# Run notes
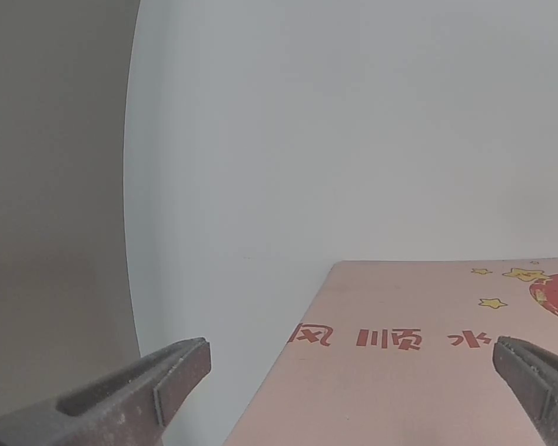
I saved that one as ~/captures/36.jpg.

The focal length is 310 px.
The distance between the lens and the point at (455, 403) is 7 in.
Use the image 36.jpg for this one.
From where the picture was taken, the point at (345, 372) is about 9 in away.
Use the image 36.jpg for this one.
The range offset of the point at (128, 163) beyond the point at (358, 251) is 5 in.
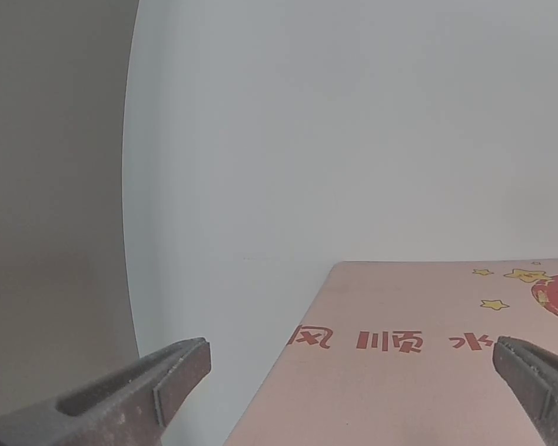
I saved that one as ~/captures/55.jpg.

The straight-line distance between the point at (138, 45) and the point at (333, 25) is 19 in.
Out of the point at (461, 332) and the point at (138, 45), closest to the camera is the point at (461, 332).
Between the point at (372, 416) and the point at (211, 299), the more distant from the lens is the point at (211, 299).
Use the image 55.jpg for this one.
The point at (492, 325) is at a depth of 11 in.
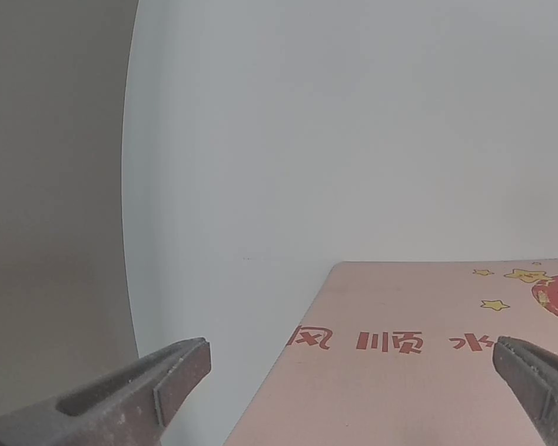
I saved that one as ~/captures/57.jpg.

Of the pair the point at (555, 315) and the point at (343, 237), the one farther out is the point at (343, 237).
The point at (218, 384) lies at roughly 27 in from the camera.
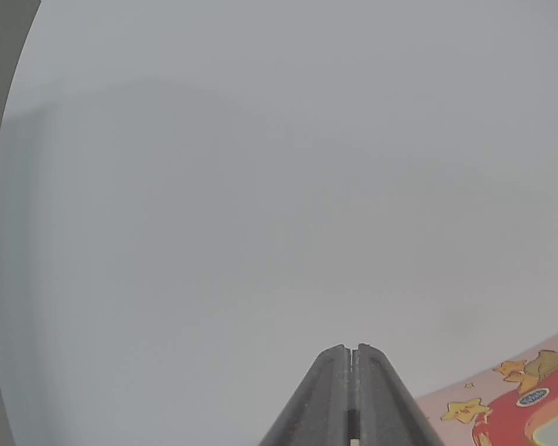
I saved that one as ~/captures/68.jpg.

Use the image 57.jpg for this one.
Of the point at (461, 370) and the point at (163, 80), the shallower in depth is the point at (461, 370).
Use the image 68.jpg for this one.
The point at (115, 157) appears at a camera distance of 20 in.
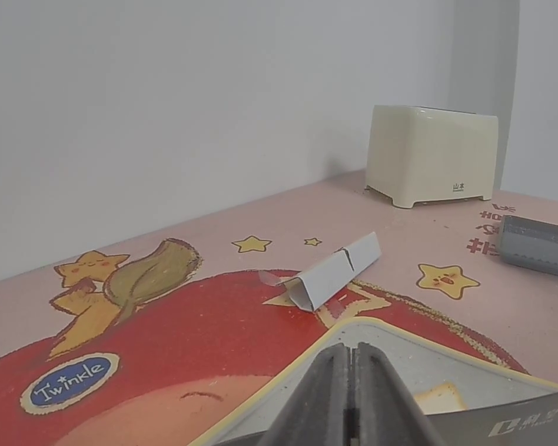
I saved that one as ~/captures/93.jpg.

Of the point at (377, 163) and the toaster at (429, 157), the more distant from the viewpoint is the point at (377, 163).
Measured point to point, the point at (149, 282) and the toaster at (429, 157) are 15 in apart.
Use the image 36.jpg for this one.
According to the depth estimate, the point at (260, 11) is 23 in from the camera.
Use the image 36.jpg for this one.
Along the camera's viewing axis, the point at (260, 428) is 7 in out.
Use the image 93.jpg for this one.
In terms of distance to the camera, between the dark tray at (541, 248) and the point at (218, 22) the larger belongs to the point at (218, 22).
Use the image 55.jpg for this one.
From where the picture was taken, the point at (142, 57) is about 27 in away.
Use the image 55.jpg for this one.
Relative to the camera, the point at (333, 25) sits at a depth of 21 in.
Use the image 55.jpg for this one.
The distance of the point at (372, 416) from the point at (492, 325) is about 8 in.
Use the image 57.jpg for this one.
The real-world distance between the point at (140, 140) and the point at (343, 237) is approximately 20 in.
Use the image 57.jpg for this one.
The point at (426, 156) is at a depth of 21 in.
